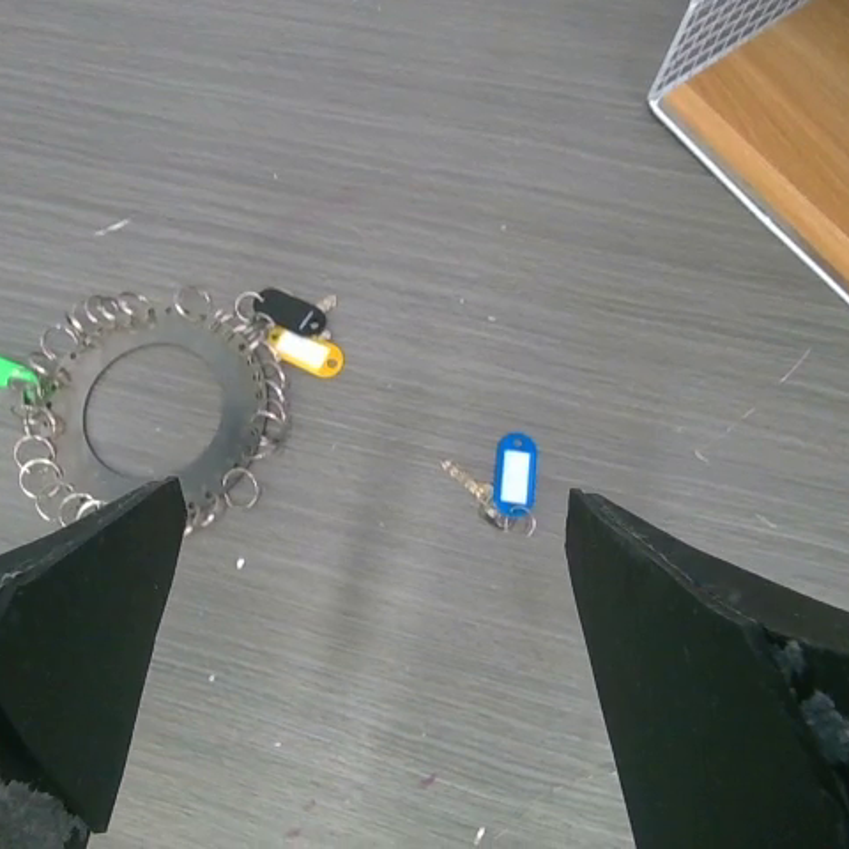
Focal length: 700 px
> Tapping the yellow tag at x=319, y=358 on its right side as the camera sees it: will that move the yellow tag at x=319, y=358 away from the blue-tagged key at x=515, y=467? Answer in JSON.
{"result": "yes"}
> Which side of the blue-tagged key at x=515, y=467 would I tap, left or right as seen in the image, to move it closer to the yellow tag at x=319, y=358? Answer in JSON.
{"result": "right"}
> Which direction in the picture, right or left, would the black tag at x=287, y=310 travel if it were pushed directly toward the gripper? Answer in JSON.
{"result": "right"}
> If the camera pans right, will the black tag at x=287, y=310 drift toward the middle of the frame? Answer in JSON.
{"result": "no"}
